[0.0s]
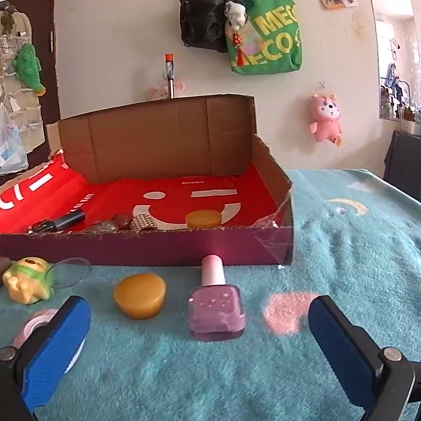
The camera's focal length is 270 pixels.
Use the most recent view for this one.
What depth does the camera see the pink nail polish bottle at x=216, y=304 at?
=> Maybe 0.159 metres.
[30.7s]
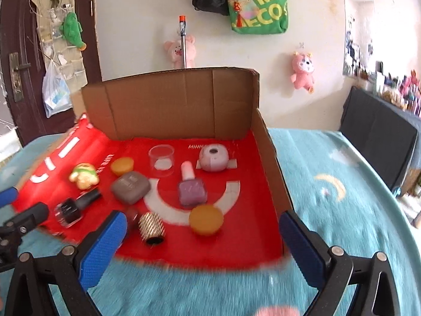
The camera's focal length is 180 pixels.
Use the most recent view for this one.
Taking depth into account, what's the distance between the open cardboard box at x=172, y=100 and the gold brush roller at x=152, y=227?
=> roughly 0.227 metres
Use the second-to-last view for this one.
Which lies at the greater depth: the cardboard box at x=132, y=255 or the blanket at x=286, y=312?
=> That would be the cardboard box.
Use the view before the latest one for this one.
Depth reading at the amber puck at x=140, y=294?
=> 0.173 metres from the camera.
